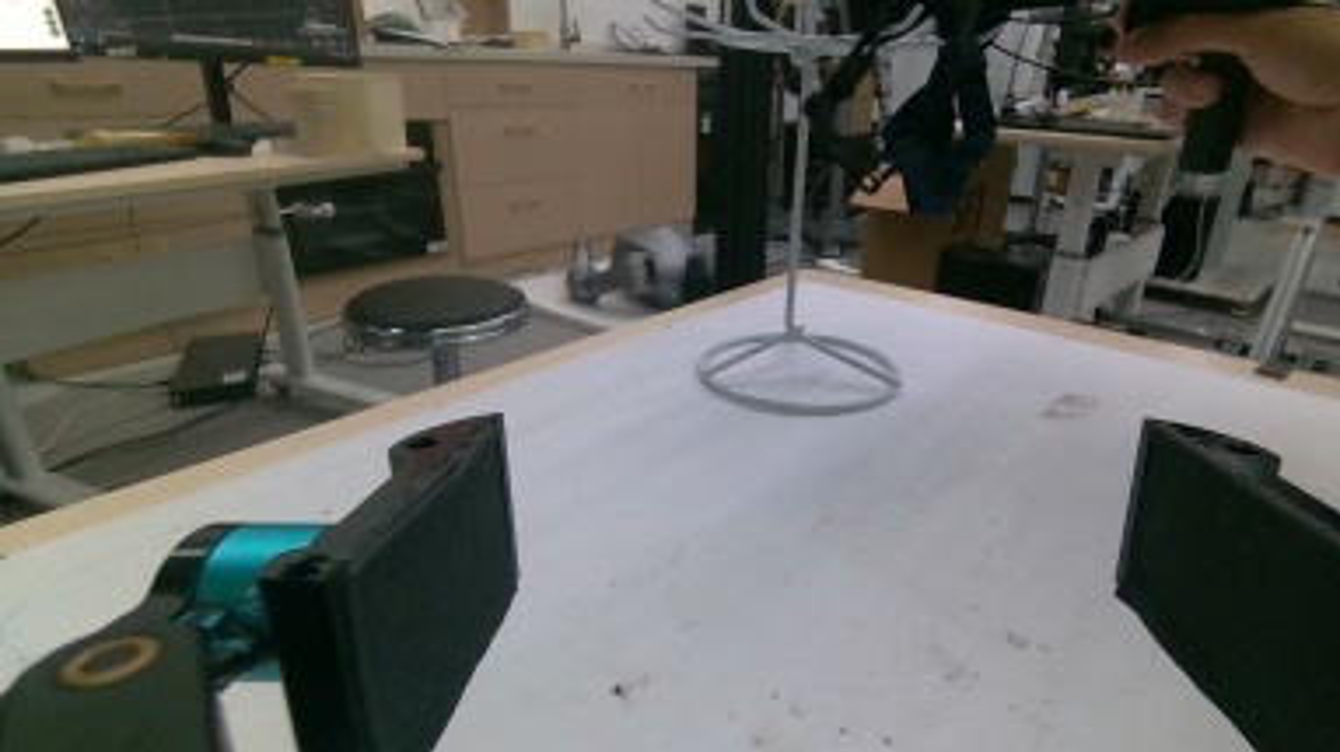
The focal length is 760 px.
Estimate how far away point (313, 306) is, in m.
2.517
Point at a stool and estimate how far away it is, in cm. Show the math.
Position in the image: (425, 313)
Edge pixels: (348, 330), (512, 330)
Apparent size = 512 - 348 = 164 px
Physical size ≈ 26.9 cm
Distance = focal length · physical size / apparent size = 760 · 26.9 / 164 = 124.7 cm
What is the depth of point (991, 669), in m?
0.269
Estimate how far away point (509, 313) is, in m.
1.341
